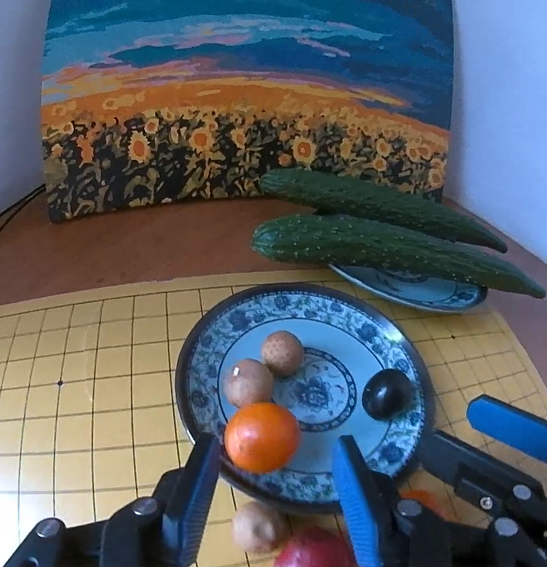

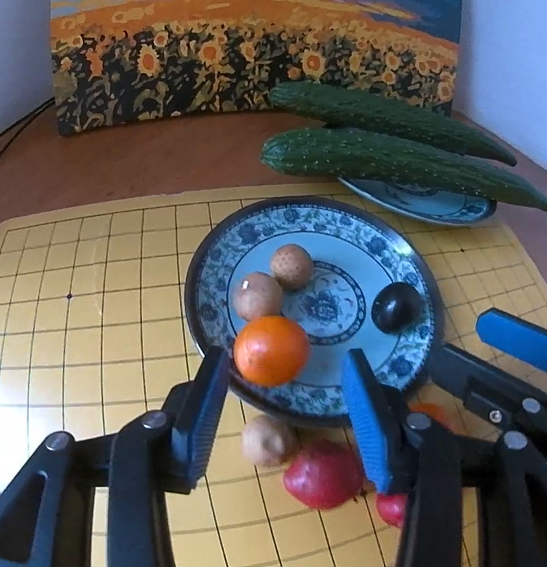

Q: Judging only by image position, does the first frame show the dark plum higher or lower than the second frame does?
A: lower
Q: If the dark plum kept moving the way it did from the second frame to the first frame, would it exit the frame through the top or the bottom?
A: the bottom
